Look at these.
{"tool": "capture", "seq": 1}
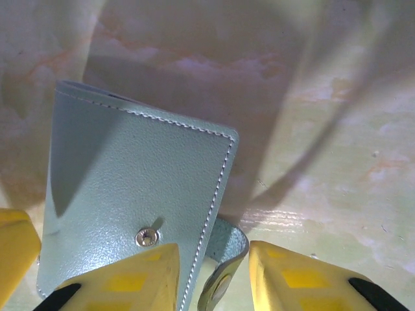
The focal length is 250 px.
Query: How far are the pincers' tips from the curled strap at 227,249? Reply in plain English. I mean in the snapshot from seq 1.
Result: The gap is 2.5 cm.
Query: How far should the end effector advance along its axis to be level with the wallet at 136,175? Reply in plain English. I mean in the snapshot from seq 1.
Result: I'd say 1.6 cm.
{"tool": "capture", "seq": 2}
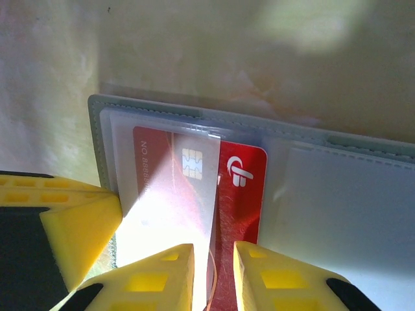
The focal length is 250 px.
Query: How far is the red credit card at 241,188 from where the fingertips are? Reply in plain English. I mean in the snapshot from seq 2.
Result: I'd put it at 2.8 cm.
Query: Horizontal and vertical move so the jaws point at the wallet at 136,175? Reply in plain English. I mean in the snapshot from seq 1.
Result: 3.0 cm to the left and 2.4 cm up.
